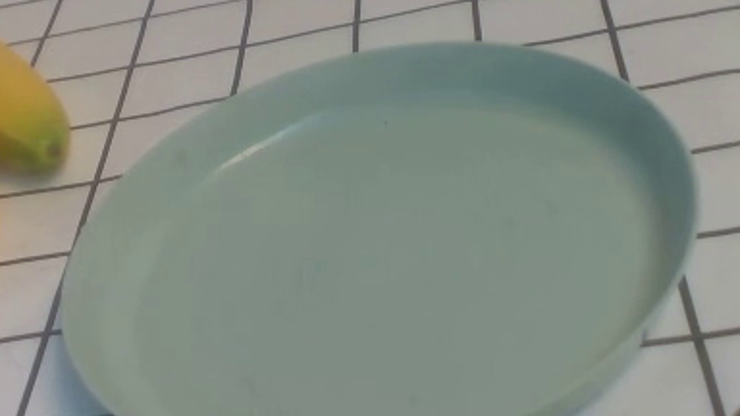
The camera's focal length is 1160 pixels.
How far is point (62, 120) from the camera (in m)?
0.415
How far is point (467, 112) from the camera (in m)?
0.390
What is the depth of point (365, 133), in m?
0.395
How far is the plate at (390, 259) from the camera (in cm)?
32.3
